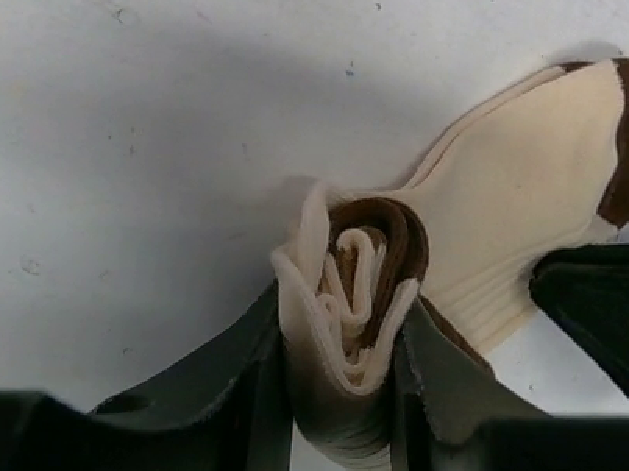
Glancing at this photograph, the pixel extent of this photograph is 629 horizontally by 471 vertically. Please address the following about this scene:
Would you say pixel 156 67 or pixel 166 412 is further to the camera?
pixel 156 67

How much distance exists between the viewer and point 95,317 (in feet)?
0.463

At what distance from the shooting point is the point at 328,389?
0.389ft

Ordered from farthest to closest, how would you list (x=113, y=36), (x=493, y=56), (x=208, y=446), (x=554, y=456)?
(x=493, y=56) > (x=113, y=36) > (x=208, y=446) > (x=554, y=456)

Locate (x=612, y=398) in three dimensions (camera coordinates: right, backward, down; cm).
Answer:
(12.7, -25.1, 7.0)

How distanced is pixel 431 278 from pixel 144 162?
0.281ft

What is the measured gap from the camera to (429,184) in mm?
166

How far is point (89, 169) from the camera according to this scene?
13.0cm

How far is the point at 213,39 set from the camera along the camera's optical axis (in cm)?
13.2

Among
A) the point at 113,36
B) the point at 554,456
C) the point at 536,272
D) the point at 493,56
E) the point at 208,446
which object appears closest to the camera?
the point at 554,456

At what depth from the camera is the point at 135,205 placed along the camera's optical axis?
13.7cm

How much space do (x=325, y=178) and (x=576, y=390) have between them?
0.152 metres

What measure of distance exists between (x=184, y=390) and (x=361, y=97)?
9.3cm

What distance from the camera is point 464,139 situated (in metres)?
0.168

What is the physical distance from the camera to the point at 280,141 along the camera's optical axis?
14.6cm

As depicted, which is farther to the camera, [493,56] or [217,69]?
[493,56]

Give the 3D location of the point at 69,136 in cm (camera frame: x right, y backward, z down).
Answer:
(-4.9, -12.6, -2.0)

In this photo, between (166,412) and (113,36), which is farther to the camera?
(113,36)

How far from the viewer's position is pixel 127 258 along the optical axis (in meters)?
0.140

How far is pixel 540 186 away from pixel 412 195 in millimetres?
47

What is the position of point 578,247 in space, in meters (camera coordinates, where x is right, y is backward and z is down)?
(0.087, -0.194, 0.004)
